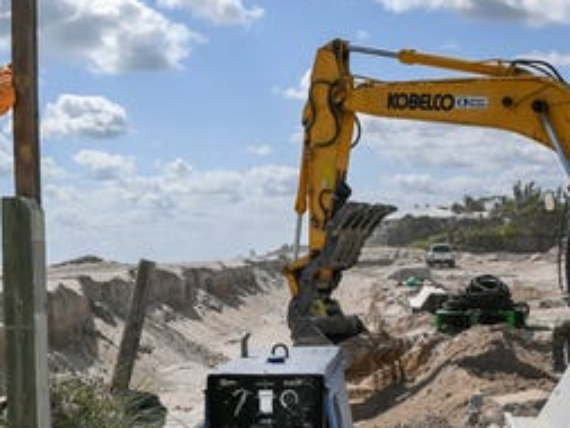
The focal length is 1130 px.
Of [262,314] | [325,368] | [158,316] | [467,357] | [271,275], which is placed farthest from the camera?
[271,275]

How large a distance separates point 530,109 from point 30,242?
1050cm

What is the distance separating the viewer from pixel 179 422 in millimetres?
8612

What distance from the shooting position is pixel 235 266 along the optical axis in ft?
147

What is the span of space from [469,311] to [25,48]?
562 inches

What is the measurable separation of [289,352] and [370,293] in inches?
1183

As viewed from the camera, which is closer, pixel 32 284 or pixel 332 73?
pixel 32 284

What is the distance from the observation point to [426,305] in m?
25.8

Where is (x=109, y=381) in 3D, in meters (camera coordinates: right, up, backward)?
(-1.22, -1.16, -7.80)

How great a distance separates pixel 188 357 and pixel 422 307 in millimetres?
5529

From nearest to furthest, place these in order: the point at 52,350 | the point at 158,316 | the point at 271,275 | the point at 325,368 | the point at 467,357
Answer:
the point at 325,368 < the point at 467,357 < the point at 52,350 < the point at 158,316 < the point at 271,275

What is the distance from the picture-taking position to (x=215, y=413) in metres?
7.72

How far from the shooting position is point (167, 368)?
75.0 feet

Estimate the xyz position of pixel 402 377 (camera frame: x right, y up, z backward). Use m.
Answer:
(1.60, -2.22, -15.31)

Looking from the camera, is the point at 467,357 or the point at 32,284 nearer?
the point at 32,284

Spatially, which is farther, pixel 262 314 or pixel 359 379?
pixel 262 314

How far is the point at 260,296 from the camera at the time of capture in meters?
45.3

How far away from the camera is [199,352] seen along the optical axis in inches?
1062

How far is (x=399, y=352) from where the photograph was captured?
1631cm

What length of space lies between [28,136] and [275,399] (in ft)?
8.94

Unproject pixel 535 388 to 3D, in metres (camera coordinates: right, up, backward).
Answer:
(2.89, -2.01, -12.93)

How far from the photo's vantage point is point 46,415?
5507 mm

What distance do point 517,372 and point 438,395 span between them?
128 centimetres
